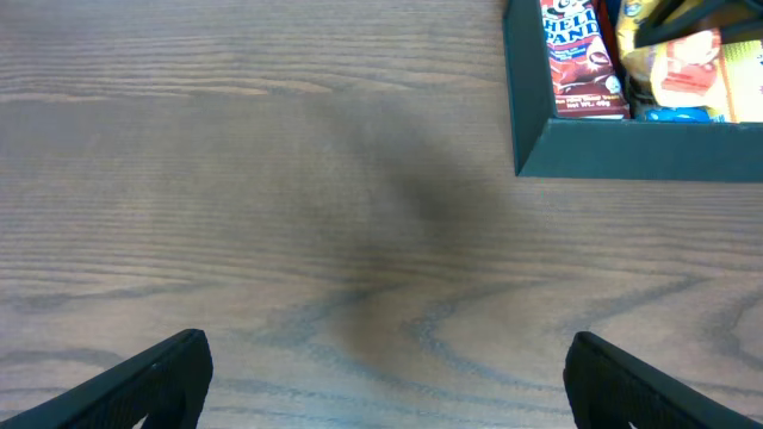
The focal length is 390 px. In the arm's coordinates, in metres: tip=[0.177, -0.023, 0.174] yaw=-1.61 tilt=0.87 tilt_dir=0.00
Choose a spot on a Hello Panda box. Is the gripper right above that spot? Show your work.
Hello Panda box: at (589, 97)
Spot straight below the gripper: (392, 372)
Gap right in the picture: about 0.145 m
Gap up in the picture: about 0.188 m
Picture right, in the arm's axes = (cos(yaw), sin(yaw)) = (cos(-1.61), sin(-1.61)) = (-0.039, -0.999)
Picture up, in the arm's axes = (-sin(yaw), cos(yaw)) = (0.999, -0.039)
Move = gap right * picture right + gap up * picture up = 0.145 * (-0.039, -0.999) + 0.188 * (0.999, -0.039) = (0.182, -0.152) m
Target = tip + move = (0.177, -0.023) + (0.182, -0.152) = (0.359, -0.175) m
Distance to move = sqrt(0.182^2 + (-0.152)^2) = 0.237 m
Lined up (within 0.02 m)? 0.237 >= 0.02, so no
